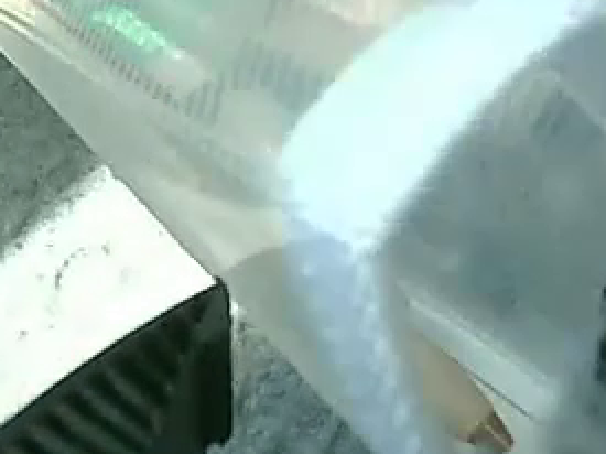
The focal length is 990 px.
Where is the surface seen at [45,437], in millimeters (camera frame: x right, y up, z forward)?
(-26, -21, 101)

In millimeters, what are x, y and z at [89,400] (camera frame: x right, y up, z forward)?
(-23, -18, 108)

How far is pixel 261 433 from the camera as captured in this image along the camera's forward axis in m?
0.284

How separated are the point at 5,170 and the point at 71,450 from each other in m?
0.225

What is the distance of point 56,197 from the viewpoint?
30.5cm

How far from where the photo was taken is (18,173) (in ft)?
1.013

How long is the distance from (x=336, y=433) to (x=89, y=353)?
77mm

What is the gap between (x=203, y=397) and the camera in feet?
0.395

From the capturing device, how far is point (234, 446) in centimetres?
28.6

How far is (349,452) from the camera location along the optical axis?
0.279 metres

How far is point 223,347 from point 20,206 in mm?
200

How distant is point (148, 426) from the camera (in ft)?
0.345

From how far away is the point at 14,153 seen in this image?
1.017 ft

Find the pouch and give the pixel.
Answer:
[217,62]
